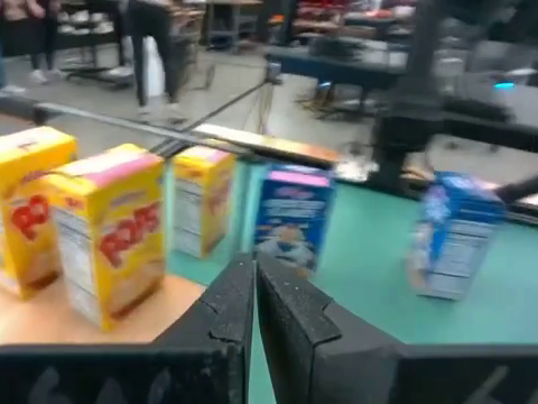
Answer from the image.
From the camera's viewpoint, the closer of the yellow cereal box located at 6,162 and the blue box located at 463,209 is the yellow cereal box.
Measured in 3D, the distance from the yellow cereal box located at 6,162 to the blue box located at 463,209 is 15 inches.
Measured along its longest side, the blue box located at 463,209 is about 5 inches.
